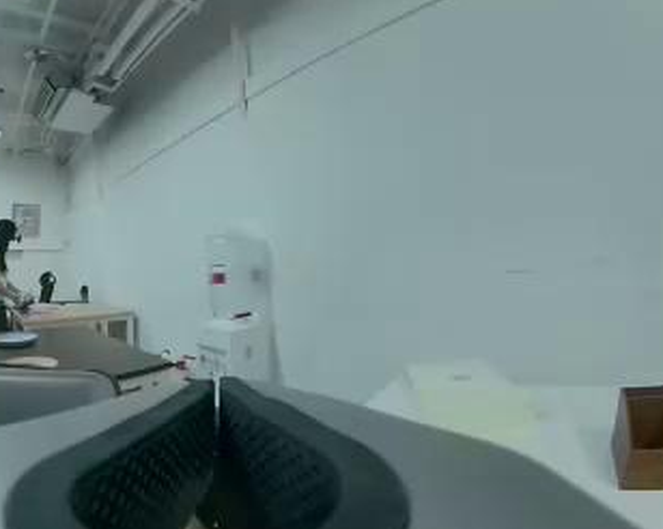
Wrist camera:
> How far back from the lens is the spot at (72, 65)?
2.17 metres.
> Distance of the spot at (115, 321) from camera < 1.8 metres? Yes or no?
No.
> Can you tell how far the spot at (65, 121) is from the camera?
2.48 metres.
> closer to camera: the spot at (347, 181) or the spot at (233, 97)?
The spot at (347, 181).
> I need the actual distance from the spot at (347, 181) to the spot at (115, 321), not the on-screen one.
2.71 metres.
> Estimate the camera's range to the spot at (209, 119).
1.97 metres.
